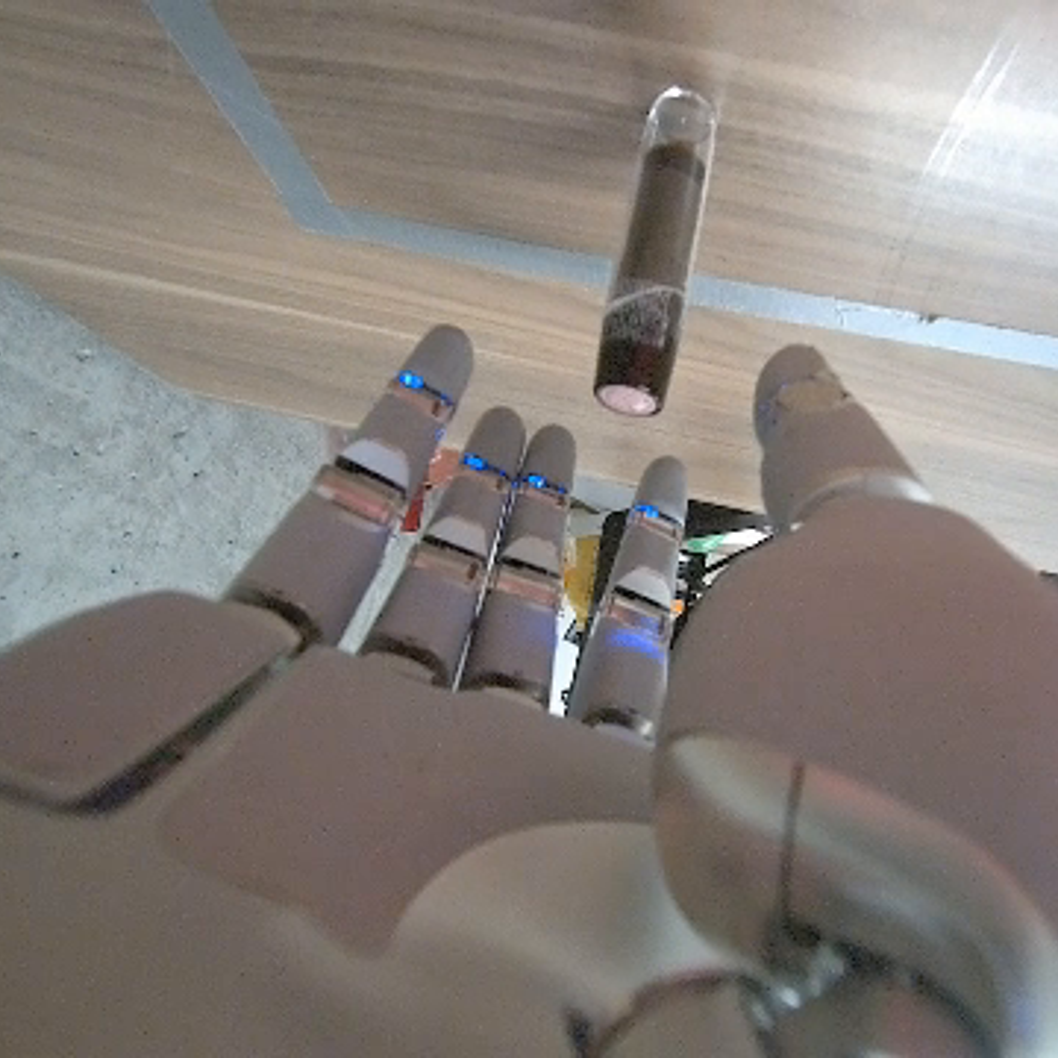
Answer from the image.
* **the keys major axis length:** Not found.
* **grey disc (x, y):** No grey disc visible.
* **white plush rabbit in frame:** Nope.
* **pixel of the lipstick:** [648, 251]
